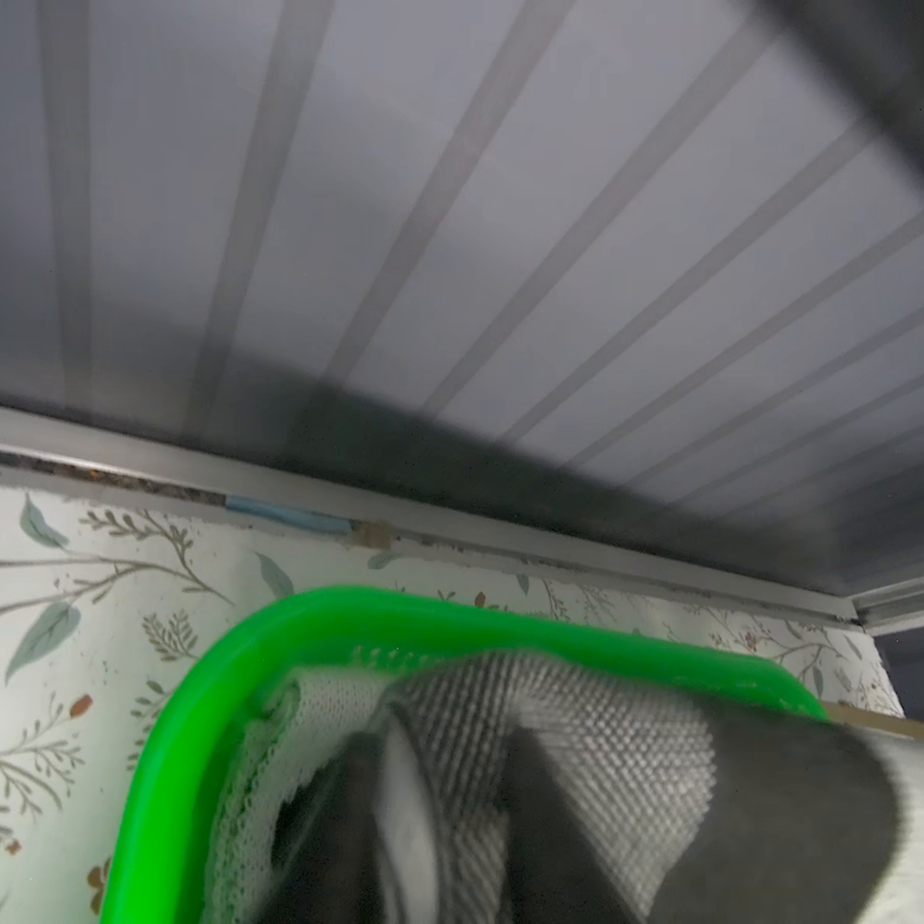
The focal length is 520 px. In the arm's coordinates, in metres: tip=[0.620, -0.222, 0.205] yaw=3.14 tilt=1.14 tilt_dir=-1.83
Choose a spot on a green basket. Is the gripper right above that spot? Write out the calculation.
Green basket: pixel (334, 627)
Going straight down, the gripper lands at: (235, 808)
Error right in the picture ≈ 0.009 m
Error up in the picture ≈ 0.050 m
Picture right, in the arm's axes = (cos(yaw), sin(yaw)) = (cos(3.14), sin(3.14)) = (-1.000, 0.002)
Picture up, in the arm's axes = (-sin(yaw), cos(yaw)) = (-0.002, -1.000)
Move = error right × picture right + error up × picture up = 0.009 × (-1.000, 0.002) + 0.050 × (-0.002, -1.000) = (-0.009, -0.050) m
Target = tip + move = (0.620, -0.222) + (-0.009, -0.050) = (0.611, -0.272) m
Length of the move = √((-0.009)² + (-0.050)²) = 0.051 m
Lined up (within 0.02 m)? 0.051 ≥ 0.02, so no
